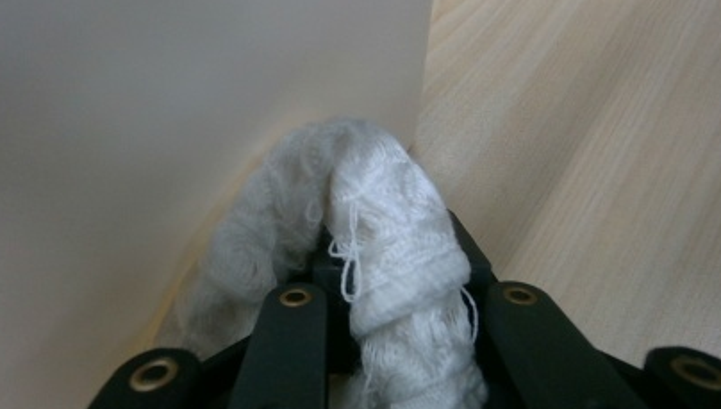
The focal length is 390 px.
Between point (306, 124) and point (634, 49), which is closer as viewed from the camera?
point (306, 124)

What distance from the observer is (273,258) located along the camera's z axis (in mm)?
86

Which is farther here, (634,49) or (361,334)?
(634,49)

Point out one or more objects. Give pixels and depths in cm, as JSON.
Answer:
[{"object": "bunched white cloth", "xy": [368, 208], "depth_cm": 7.7}]

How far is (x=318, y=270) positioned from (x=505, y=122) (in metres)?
0.132

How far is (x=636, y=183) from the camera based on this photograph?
0.513 ft

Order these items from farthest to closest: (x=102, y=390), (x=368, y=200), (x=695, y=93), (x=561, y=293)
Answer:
(x=695, y=93), (x=561, y=293), (x=368, y=200), (x=102, y=390)

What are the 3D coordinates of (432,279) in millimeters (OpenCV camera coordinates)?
(13, 14, 70)

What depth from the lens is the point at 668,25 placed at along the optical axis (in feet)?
0.614

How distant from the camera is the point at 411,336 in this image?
0.068 m

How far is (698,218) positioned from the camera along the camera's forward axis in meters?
0.147

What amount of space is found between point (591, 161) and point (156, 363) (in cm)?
17.1

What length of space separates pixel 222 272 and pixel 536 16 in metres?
0.204

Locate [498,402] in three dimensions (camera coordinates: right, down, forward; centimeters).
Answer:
(2.3, 3.3, 6.5)

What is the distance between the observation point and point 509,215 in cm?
15.9

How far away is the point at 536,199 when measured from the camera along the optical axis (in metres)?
0.160

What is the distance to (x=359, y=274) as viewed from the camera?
73mm
